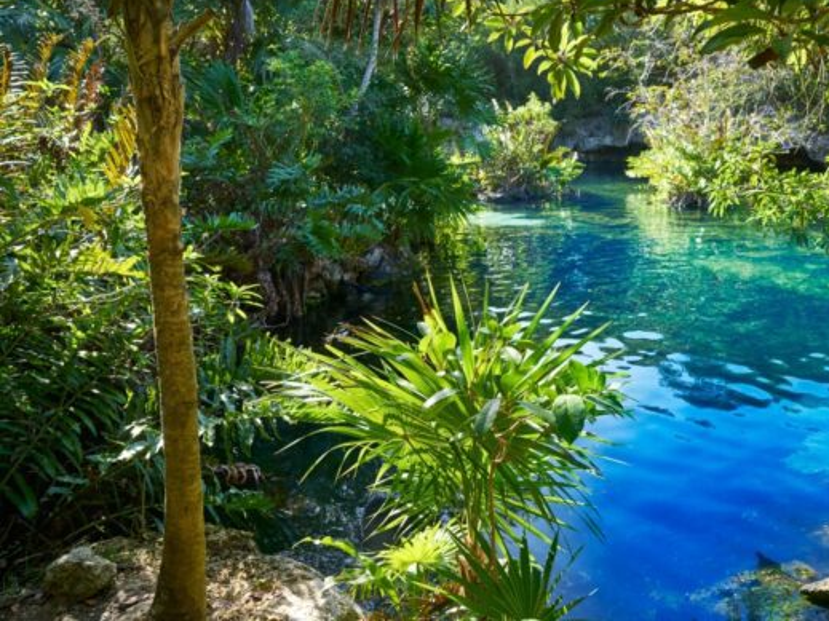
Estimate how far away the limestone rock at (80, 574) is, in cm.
287.1
